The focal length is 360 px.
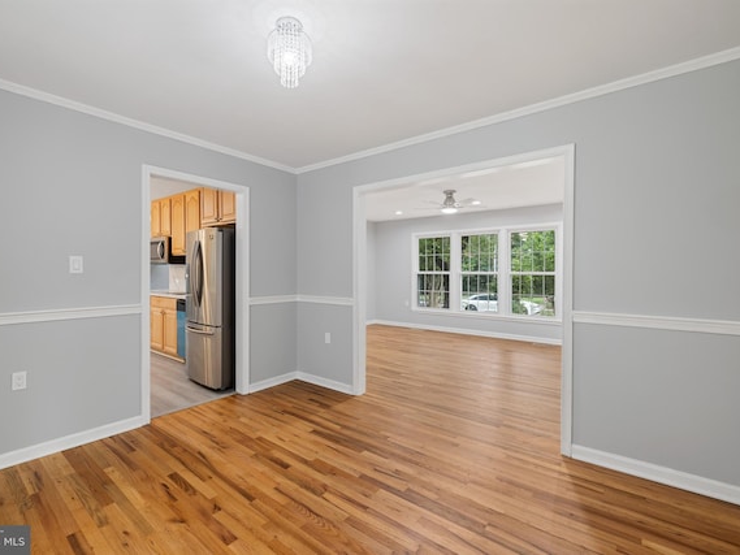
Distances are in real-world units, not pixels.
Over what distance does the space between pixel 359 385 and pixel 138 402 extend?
2048 millimetres

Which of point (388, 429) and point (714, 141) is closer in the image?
point (714, 141)

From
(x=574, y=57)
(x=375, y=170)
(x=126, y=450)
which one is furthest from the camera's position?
(x=375, y=170)

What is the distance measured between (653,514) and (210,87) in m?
3.70

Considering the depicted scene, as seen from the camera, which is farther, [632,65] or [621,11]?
[632,65]

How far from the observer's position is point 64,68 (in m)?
2.13

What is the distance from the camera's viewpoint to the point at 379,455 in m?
2.56

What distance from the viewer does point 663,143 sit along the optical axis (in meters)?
2.31

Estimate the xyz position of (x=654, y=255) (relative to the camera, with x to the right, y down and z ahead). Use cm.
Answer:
(180, -14, 235)

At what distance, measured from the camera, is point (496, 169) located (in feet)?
9.78

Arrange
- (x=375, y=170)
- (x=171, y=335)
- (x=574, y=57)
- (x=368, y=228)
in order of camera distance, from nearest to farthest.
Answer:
1. (x=574, y=57)
2. (x=375, y=170)
3. (x=171, y=335)
4. (x=368, y=228)

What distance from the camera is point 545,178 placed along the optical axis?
4.84m

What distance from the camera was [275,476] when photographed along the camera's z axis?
2.27 metres

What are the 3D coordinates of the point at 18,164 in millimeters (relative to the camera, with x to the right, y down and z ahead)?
(-2398, -771, 2348)

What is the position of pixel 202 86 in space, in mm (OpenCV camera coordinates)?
(-1132, -1286, 2366)

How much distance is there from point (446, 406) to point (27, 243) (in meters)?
3.64

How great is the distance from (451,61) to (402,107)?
2.06ft

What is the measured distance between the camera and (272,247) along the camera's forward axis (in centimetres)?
406

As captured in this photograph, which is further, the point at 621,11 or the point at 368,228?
the point at 368,228

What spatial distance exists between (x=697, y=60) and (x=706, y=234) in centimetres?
103

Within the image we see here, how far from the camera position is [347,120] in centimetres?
295

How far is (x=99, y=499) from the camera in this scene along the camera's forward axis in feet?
6.52

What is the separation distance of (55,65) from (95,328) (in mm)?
1796
